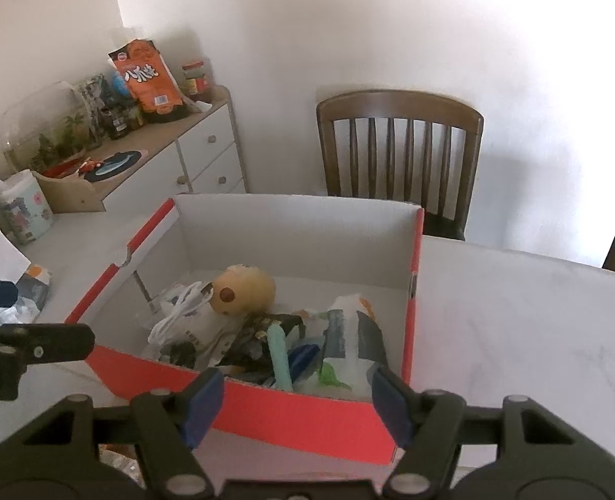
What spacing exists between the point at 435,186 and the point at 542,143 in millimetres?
356

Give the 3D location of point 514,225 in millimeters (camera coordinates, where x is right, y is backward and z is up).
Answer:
(662, -1090, 93)

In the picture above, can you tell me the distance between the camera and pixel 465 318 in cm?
36.9

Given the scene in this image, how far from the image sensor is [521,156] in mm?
952

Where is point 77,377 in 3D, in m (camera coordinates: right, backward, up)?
(-0.261, -0.354, -0.138)

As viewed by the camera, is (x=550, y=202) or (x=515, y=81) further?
(x=550, y=202)

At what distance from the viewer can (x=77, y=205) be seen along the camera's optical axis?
0.666m

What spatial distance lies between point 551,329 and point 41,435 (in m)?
0.430

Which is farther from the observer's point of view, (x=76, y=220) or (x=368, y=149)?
(x=368, y=149)

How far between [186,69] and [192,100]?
11.9 centimetres

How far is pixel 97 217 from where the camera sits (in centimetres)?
64.1

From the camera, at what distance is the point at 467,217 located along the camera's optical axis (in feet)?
3.432

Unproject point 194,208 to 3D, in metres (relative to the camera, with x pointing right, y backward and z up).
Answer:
(-0.127, -0.416, 0.048)

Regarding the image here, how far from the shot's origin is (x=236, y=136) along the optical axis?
1.191 meters

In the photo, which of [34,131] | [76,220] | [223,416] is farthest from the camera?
[34,131]

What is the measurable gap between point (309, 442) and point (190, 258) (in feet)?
0.939

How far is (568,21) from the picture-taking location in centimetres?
66.5

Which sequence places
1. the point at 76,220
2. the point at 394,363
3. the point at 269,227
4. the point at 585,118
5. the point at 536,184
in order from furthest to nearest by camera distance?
the point at 536,184 > the point at 585,118 > the point at 76,220 > the point at 269,227 > the point at 394,363

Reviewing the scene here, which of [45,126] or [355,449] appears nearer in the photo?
[355,449]

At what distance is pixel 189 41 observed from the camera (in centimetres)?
100.8

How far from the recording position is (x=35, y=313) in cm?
43.6

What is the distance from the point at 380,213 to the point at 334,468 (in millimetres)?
233

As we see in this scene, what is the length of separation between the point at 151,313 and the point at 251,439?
0.182m
